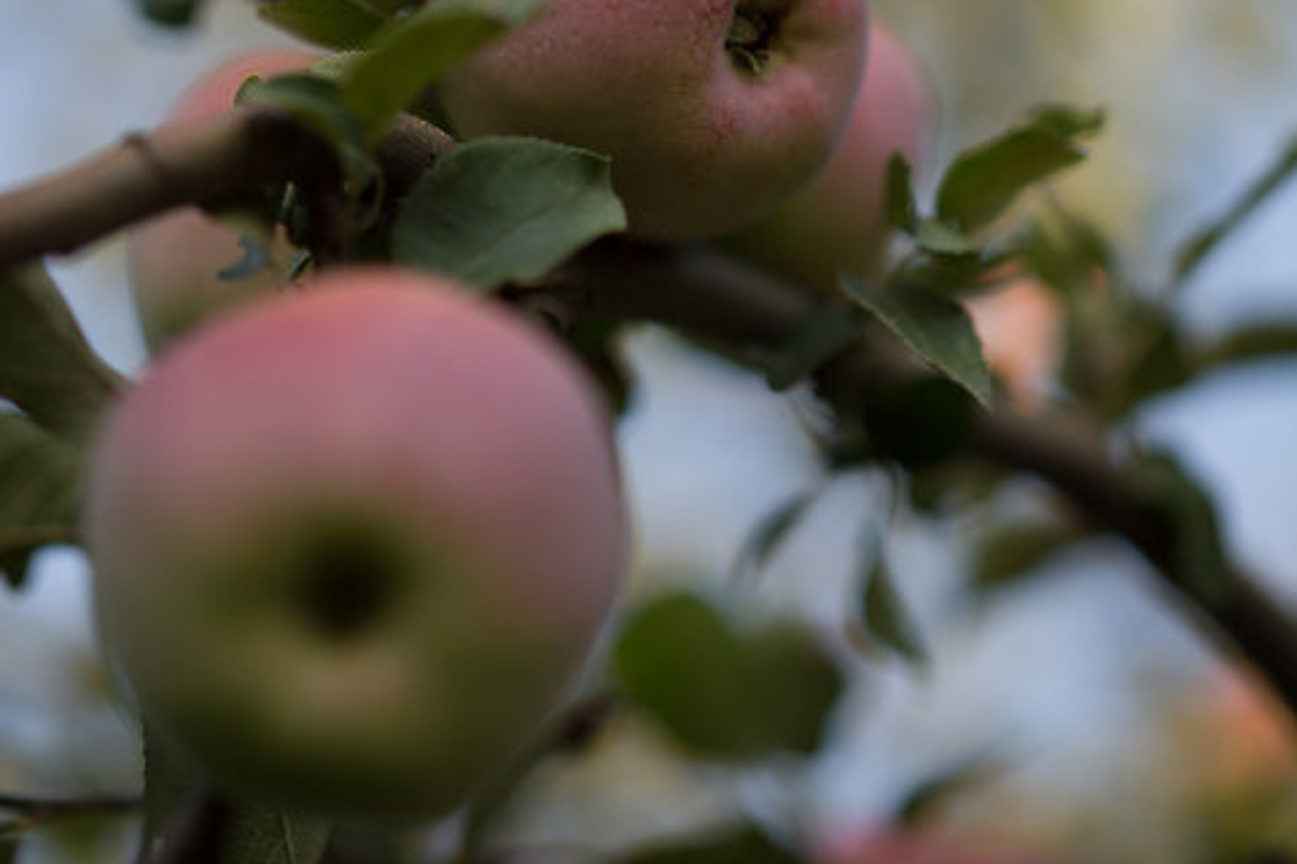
the apple at (x=356, y=542)–point (x=326, y=426) distance (cm): 1.6
point (x=361, y=690) z distance from camera (cm): 39.8
point (x=474, y=189) / point (x=361, y=690) distance (cm): 9.4
